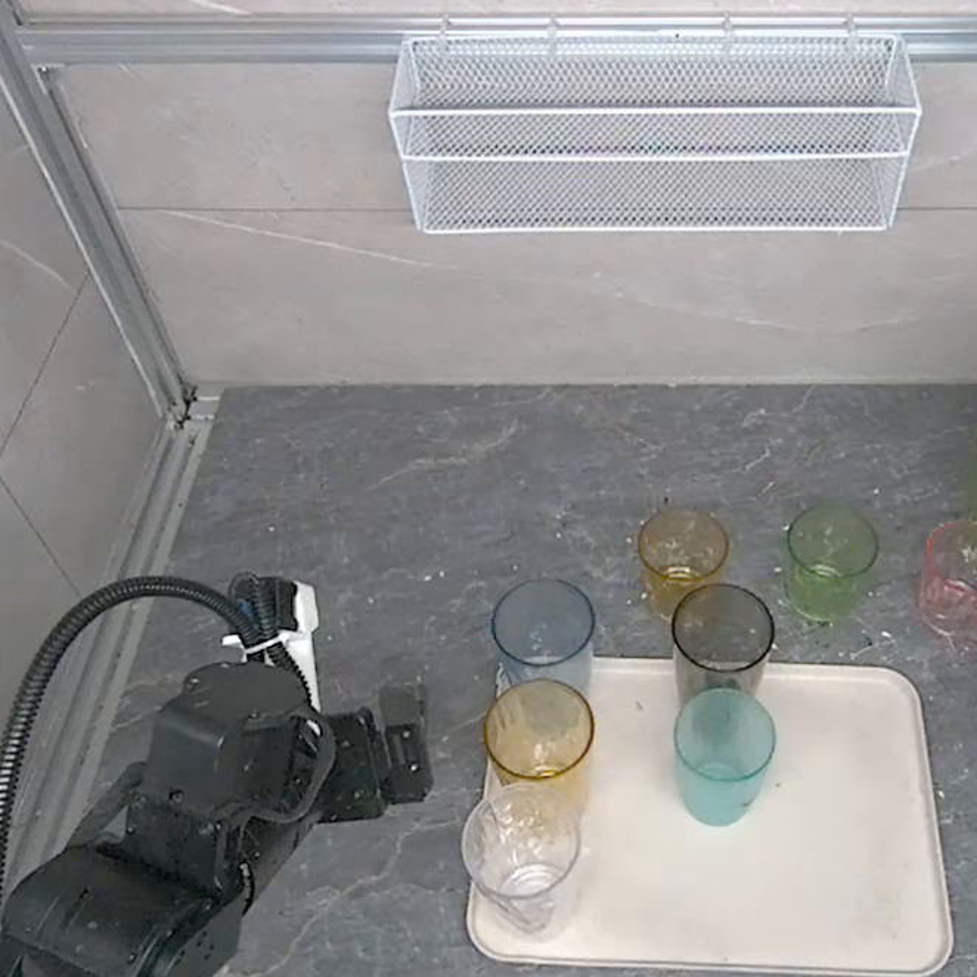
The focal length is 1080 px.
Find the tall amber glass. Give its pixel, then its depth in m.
(548, 725), 0.864 m
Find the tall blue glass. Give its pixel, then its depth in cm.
(545, 616), 87.4 cm
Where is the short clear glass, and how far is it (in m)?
(518, 867), 0.879 m
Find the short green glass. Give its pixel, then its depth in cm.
(828, 557), 104.6 cm
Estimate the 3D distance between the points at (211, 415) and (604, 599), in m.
0.525
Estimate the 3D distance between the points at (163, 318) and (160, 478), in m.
0.181
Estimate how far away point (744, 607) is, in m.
0.887
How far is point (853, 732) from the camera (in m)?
0.958
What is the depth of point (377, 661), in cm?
101.3
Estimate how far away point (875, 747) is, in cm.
94.5
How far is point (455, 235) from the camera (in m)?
1.112
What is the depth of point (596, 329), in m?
1.208
